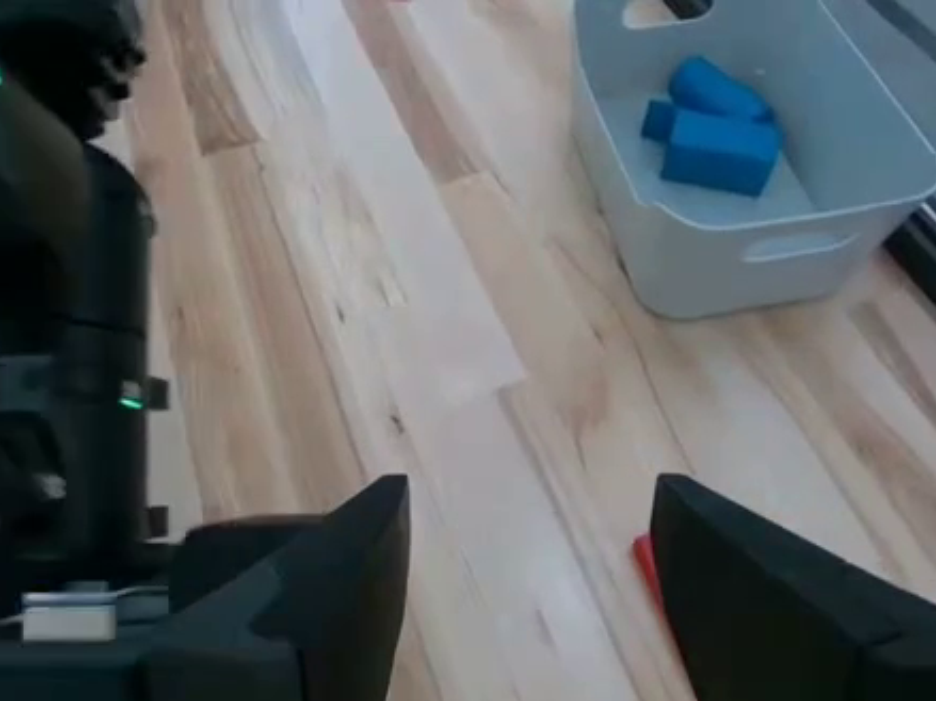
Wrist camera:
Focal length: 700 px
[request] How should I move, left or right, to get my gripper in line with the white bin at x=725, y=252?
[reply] right
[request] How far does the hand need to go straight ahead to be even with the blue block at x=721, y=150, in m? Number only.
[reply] 0.33
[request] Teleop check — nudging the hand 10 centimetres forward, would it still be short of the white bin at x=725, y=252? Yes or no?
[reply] Yes
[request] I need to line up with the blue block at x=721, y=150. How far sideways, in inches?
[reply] right by 5
